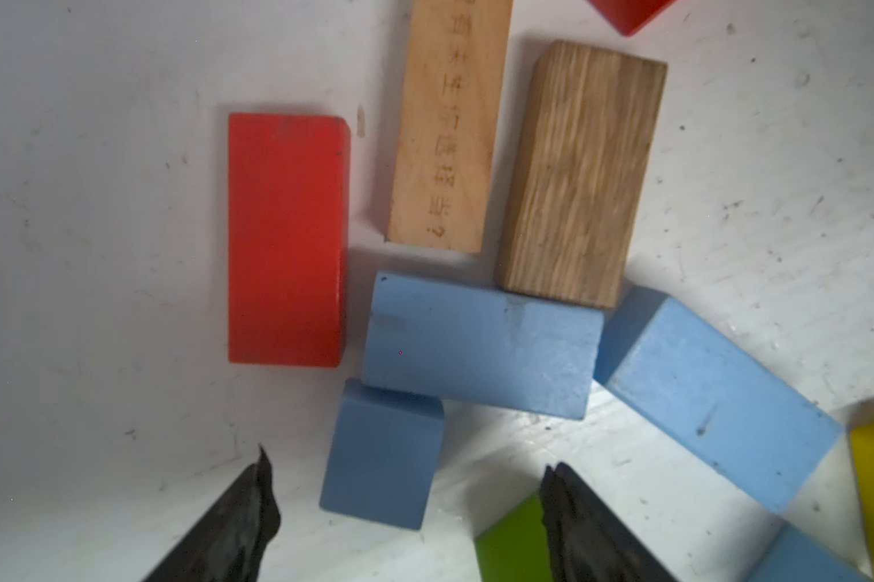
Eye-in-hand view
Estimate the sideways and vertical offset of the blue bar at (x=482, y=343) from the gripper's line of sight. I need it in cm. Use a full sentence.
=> Depth aside, aligning with the blue bar at (x=482, y=343) needs a move of 2.1 cm to the right and 2.4 cm up.
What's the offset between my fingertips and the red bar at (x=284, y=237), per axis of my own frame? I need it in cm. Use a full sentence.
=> The end effector reaches the red bar at (x=284, y=237) with its fingertips after moving 3.1 cm to the left, 4.9 cm up and 2.9 cm forward.
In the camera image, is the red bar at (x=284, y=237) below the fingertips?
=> No.
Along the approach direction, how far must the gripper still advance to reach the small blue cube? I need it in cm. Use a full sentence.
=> In the pointing direction, the distance still to close between the jaws and the small blue cube is 1.0 cm.
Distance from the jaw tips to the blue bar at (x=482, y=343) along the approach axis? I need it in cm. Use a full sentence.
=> In the gripper's forward direction, the gap from the tips to the blue bar at (x=482, y=343) measures 2.0 cm.
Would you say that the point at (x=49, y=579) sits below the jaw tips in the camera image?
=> Yes.
